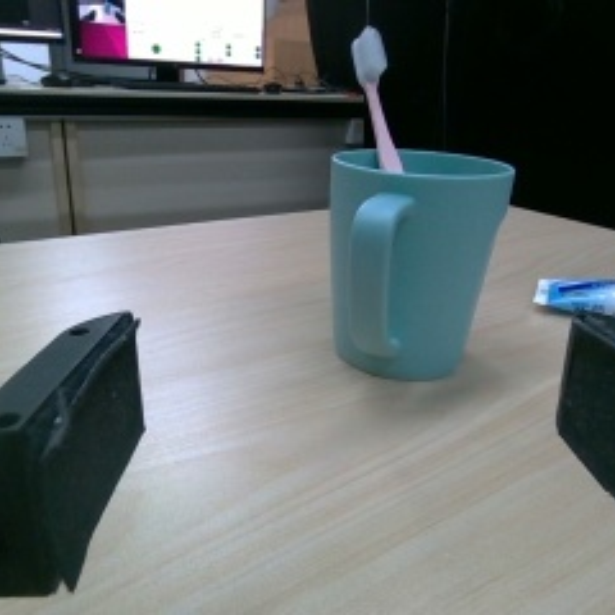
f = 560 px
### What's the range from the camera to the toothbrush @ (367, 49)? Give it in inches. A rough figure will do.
12 in

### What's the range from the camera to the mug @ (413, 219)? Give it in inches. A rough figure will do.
9 in

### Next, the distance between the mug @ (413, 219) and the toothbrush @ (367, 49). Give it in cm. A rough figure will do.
12 cm

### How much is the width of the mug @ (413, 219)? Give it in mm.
72 mm

